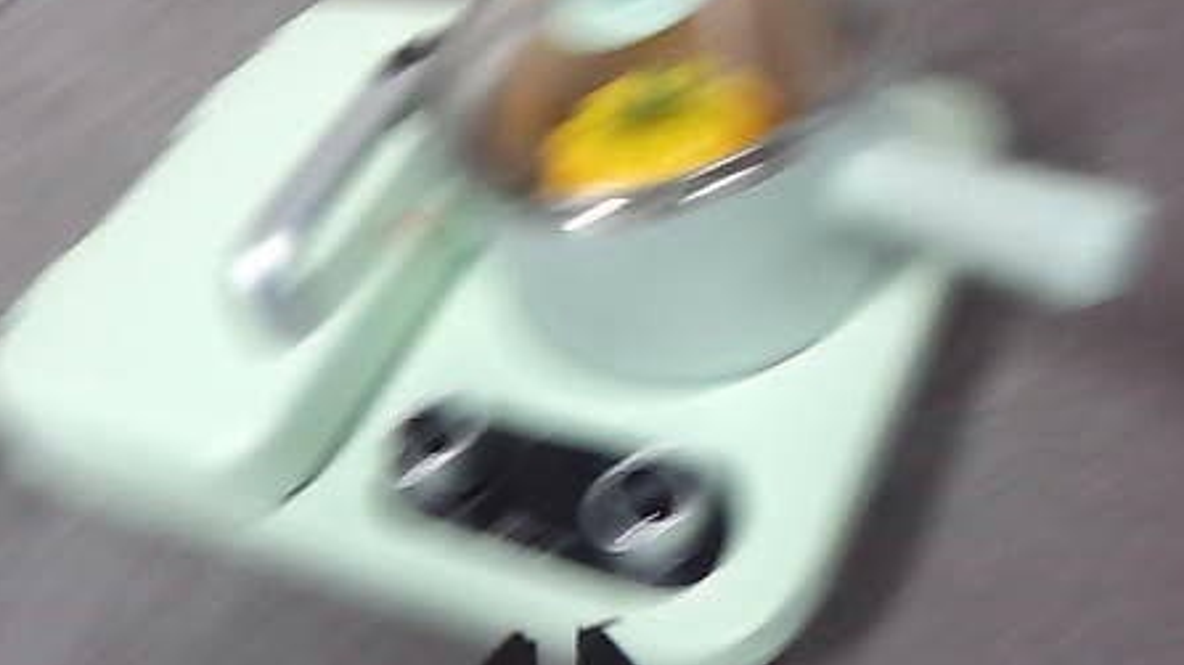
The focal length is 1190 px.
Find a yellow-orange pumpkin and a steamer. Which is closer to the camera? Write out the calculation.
Yellow-orange pumpkin: at (658, 123), depth ≈ 42.3 cm
Steamer: at (705, 258), depth ≈ 36.6 cm
Depths: 36.6 < 42.3
Closer to the camera: steamer
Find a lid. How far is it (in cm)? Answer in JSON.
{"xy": [652, 9], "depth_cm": 37.5}
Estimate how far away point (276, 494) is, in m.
0.433
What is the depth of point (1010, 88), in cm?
54.0
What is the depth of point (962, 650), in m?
0.384
